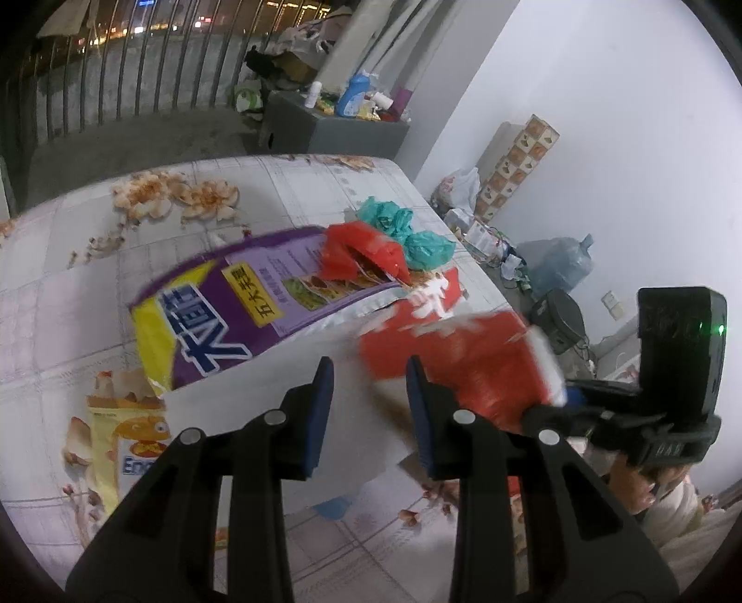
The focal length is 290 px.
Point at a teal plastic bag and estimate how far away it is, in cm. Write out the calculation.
Location: (429, 250)
Endpoints: (429, 231), (429, 270)
Apparent size = 270 - 231 = 39 px
Real size ≈ 4.4 cm
Distance from the camera = focal length × real size / apparent size = 290 × 4.4 / 39 = 32.7 cm
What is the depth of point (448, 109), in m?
1.089
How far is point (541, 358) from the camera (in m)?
0.122
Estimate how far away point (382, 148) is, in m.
1.153
